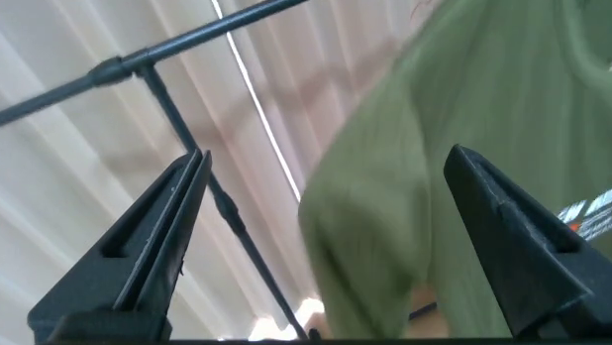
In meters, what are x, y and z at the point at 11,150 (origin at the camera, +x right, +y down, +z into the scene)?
(-0.690, -0.052, 0.736)

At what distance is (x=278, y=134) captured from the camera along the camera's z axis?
84.7 centimetres

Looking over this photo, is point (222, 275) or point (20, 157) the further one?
point (222, 275)

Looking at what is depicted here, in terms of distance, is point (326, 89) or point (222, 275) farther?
point (222, 275)

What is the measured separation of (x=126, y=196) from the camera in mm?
853

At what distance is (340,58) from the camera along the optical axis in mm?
787

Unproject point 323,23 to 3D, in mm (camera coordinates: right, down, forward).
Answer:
(37, -341, 735)

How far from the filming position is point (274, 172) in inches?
35.66

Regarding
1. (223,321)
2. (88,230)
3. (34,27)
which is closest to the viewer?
(34,27)

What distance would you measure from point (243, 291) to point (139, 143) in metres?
0.620

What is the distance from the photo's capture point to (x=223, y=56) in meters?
0.721

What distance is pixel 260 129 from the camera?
83.3 cm

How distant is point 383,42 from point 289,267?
2.420 ft

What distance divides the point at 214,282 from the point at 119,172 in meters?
0.485

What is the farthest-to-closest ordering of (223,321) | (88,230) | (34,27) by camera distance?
(223,321)
(88,230)
(34,27)

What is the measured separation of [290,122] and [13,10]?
0.599 m

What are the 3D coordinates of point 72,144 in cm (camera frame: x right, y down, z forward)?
(-56.6, -6.8, 76.4)

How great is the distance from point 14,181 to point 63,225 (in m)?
0.156

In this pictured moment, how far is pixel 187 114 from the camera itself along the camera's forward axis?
2.481 feet

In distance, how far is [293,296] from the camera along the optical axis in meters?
1.151

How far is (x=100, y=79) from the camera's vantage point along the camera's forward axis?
427 millimetres

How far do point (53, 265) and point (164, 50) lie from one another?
780mm

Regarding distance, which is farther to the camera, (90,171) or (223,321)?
(223,321)
